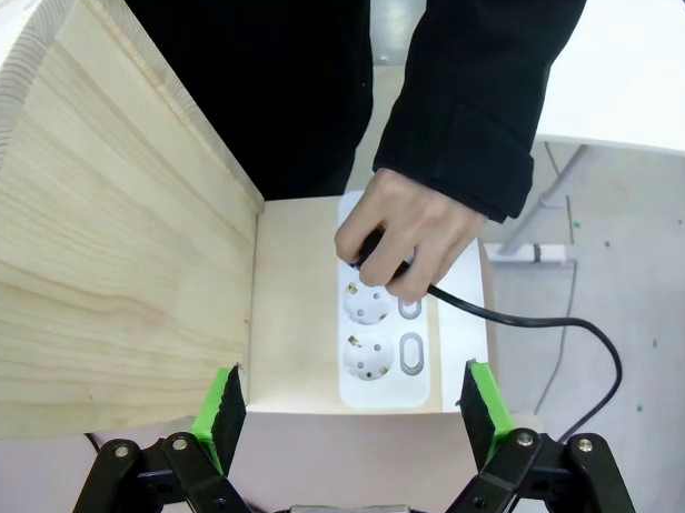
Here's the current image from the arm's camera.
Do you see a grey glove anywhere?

No.

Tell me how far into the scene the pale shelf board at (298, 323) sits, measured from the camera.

348 millimetres.

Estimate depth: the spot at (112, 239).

168 millimetres.

